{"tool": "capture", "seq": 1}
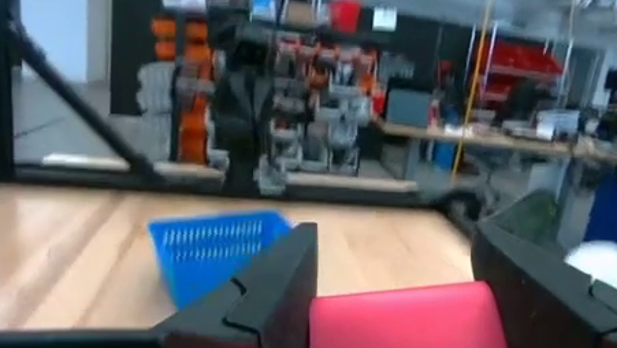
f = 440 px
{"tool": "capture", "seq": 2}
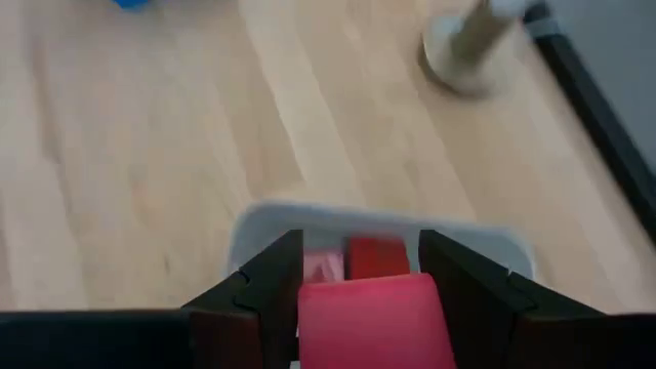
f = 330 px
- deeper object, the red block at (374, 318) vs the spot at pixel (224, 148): the spot at pixel (224, 148)
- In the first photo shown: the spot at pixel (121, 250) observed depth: 2 ft
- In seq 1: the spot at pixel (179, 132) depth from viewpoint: 8 ft
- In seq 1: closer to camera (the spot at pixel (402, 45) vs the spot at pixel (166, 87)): the spot at pixel (166, 87)
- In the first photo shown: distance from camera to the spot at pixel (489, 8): 14 ft
